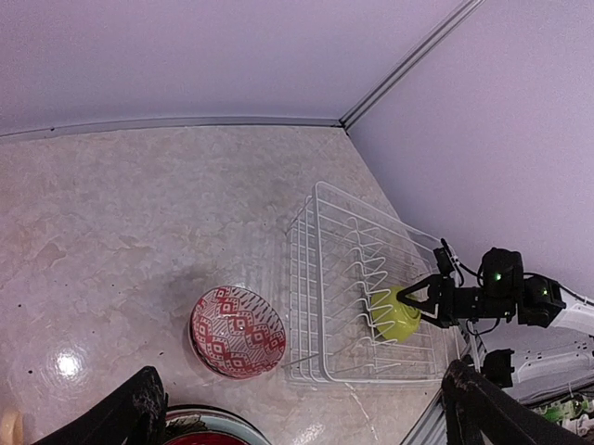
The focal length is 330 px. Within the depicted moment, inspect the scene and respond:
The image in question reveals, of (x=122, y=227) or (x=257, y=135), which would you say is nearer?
(x=122, y=227)

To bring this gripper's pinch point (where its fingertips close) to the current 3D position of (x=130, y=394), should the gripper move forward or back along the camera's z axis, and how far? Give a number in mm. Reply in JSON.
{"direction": "back", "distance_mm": 19}

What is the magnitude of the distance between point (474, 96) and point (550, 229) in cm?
37.9

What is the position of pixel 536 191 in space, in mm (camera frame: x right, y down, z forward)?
(574, -76, 640)

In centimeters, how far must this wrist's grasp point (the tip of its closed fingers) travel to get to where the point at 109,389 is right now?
33.1

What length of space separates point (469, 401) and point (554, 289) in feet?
1.709

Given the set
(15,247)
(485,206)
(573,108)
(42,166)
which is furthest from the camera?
(485,206)

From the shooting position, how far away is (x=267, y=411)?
39.7 centimetres

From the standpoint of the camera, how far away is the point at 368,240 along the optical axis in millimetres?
712

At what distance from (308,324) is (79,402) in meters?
0.354

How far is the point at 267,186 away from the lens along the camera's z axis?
2.023 ft

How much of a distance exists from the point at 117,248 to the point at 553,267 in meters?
0.906

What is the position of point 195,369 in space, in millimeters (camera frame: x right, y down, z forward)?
(-130, 186, 374)

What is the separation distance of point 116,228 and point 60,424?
10.47 inches

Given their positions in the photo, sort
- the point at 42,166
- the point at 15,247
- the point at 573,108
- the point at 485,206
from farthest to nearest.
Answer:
the point at 485,206, the point at 573,108, the point at 42,166, the point at 15,247

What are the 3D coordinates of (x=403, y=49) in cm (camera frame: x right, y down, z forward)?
(27.3, -45.1, 74.0)

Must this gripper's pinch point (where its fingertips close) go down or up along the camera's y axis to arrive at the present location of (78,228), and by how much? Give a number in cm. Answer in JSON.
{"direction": "up", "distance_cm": 4.4}

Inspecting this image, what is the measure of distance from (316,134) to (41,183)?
2.067ft

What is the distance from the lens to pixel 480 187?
0.744 meters

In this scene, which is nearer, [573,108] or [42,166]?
[42,166]

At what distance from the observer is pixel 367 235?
717 millimetres

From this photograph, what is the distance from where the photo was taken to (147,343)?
0.356 meters

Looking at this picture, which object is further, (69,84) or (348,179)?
(348,179)

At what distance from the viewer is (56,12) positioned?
266 mm

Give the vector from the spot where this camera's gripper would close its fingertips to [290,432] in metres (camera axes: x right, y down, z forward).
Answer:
(-0.012, 0.243, 0.302)

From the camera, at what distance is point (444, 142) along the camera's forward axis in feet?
2.592

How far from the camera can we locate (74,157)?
40.7 centimetres
